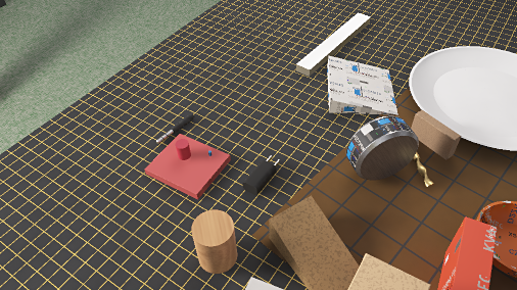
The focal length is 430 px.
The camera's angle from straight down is 43 degrees.
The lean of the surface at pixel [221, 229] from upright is 90 degrees.
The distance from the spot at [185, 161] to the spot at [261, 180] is 0.109 meters.
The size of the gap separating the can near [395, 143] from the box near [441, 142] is 0.043 meters.
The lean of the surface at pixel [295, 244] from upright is 71 degrees.
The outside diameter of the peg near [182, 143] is 0.018 meters.
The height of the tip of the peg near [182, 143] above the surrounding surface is 0.023 meters.
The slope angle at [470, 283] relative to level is 0 degrees.
